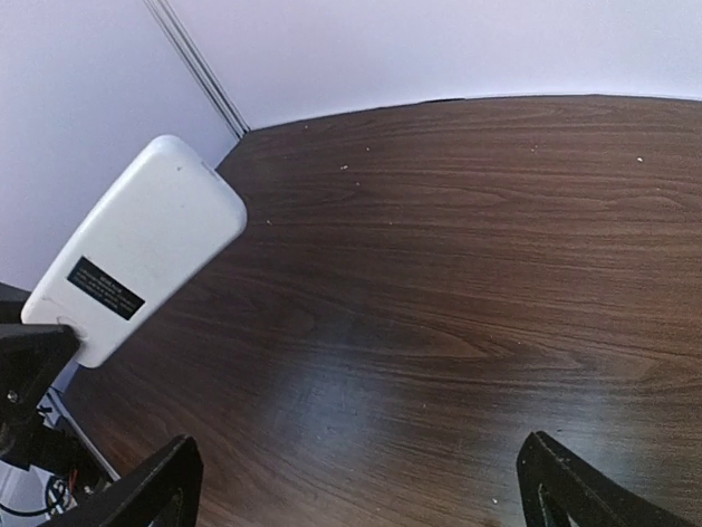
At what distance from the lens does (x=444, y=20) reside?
49.5 centimetres

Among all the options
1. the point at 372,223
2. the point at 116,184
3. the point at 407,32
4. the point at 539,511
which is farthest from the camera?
the point at 407,32

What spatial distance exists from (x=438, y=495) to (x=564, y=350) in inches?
6.00

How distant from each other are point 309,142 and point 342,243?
0.968 ft

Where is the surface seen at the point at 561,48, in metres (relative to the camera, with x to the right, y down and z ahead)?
(0.316, -0.322, 0.444)

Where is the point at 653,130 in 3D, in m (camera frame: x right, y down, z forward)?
(0.397, -0.175, 0.365)

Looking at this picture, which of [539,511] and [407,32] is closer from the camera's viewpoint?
[539,511]

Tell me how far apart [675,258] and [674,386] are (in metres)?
0.129

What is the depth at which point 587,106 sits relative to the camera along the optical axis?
440 mm

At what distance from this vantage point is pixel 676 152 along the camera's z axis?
330 millimetres

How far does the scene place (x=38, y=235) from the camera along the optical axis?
1.646ft

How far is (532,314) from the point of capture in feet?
0.993

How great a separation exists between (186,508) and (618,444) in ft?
0.911

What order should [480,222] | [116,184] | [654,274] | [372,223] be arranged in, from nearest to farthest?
[116,184]
[654,274]
[480,222]
[372,223]

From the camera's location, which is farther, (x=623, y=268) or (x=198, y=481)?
(x=623, y=268)

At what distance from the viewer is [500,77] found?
53.2 cm

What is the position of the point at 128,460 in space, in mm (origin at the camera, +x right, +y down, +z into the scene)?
(-272, 241, 365)

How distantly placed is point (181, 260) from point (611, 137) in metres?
0.495

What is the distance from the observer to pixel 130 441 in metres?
0.385

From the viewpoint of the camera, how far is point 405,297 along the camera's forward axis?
370 mm

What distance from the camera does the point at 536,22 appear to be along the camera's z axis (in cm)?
43.3

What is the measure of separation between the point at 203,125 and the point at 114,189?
2.525ft

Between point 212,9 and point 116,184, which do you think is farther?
point 212,9
